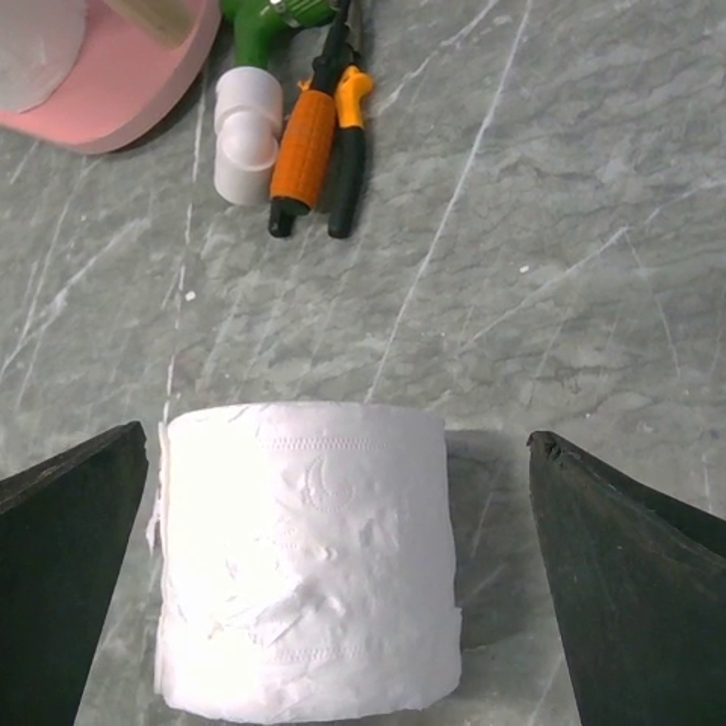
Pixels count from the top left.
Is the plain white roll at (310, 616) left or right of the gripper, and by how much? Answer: left by 9 mm
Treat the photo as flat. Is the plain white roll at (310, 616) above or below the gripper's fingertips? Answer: below
